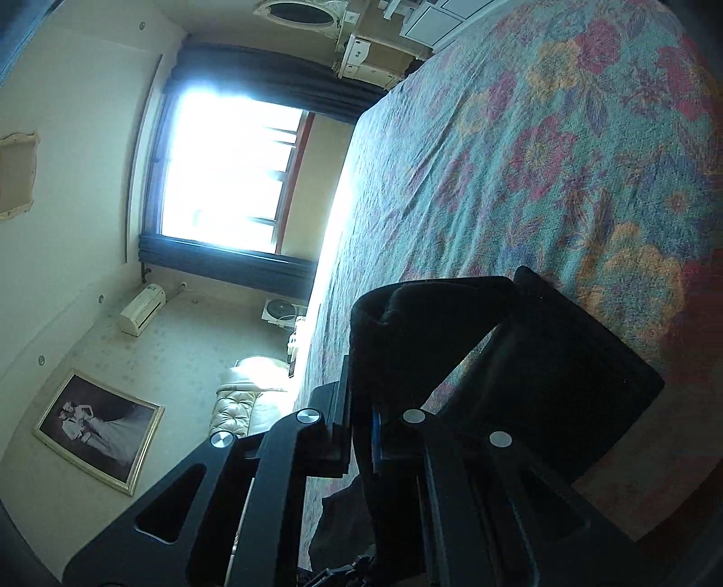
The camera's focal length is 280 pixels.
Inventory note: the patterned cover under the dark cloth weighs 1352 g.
Operator: Estimate depth: the pants @ (407, 339). Answer in metres. Leave out the unit.
Robot: 0.14
Operator: Determine the distance from the bedspread @ (542, 158) to the surface at (239, 338). Answer in metres. Leave out the unit.
Robot: 2.96
Operator: As seen in the photo, which lies farther from the camera: the surface at (230, 306) or the bedspread @ (542, 158)?
Robot: surface at (230, 306)
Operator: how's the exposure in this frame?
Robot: The window is blown out while the dark cloth and gripper are underexposed.
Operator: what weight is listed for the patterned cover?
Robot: The patterned cover is listed at 1352 g.
Operator: Is the point @ (244, 402) nearer the camera than the surface at (438, 205), or is it the reverse?
Robot: surface at (438, 205)
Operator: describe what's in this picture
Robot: A tilted wide-angle view of a room shows black gripper jaws at a dark garment lying on a flower-patterned cover, with a window and a framed photo in the background.
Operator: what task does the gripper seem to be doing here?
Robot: Handling or folding clothing
